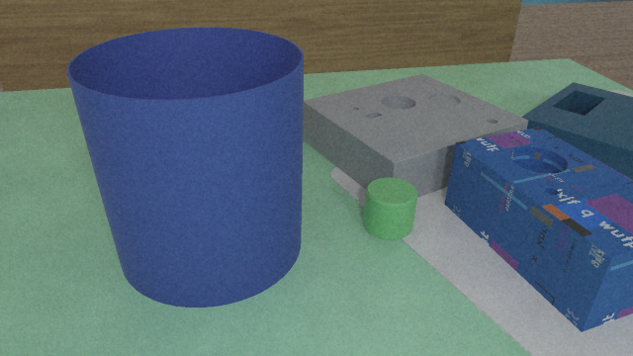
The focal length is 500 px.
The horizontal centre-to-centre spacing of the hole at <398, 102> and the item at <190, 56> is 20.4 centimetres.
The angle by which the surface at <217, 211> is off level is 89°.
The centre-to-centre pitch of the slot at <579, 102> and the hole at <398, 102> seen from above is 16.4 centimetres.
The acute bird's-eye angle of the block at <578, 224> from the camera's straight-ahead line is 22°.
